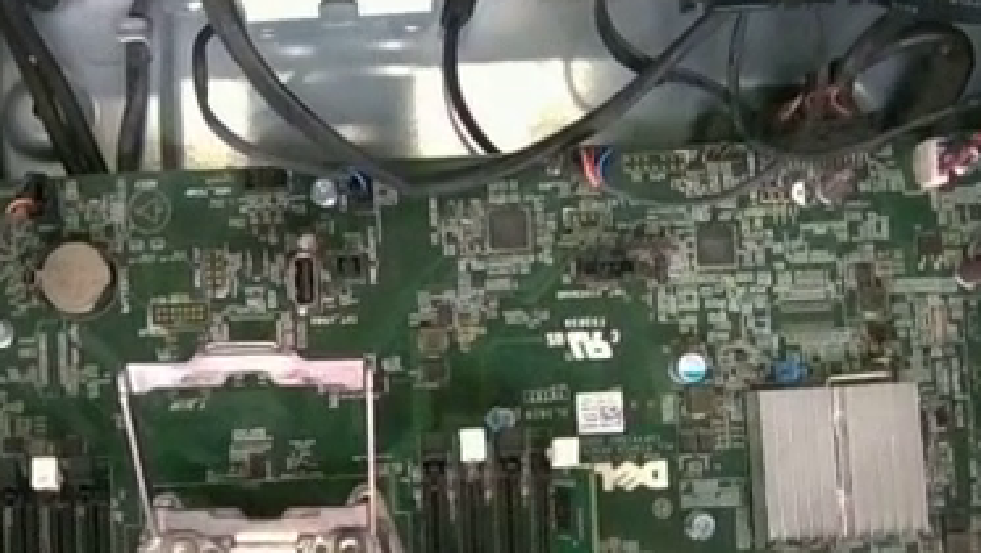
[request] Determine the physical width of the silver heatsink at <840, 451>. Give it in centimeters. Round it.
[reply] 5 cm
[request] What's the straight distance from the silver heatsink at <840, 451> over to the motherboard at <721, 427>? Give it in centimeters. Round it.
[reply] 3 cm
